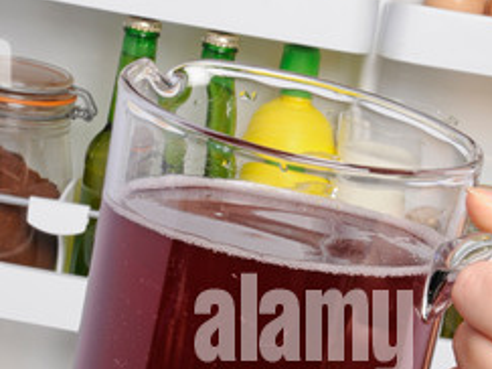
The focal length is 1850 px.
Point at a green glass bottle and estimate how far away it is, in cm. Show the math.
Pixel: (100, 144)
Endpoints: (71, 272), (142, 19)
Apparent span = sqrt((142 - 71)^2 + (272 - 19)^2) = 263 px
Physical span: about 18.0 cm
Depth = focal length * physical span / apparent span = 1850 * 18.0 / 263 = 126.6 cm
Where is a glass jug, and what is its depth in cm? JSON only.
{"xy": [260, 349], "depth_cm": 75.3}
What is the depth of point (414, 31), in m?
1.198
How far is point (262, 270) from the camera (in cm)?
74.6
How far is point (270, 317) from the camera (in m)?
0.749
